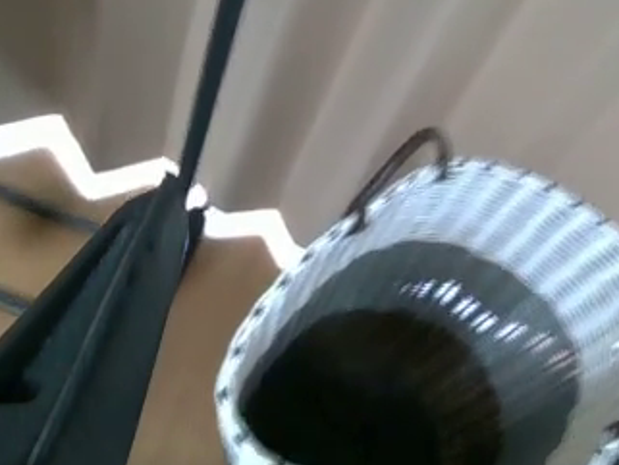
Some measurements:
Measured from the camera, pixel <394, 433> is 932 mm away.
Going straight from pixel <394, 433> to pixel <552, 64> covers 566 mm.
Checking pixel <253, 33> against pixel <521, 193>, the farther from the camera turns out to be pixel <253, 33>.
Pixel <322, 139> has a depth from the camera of 958 mm.
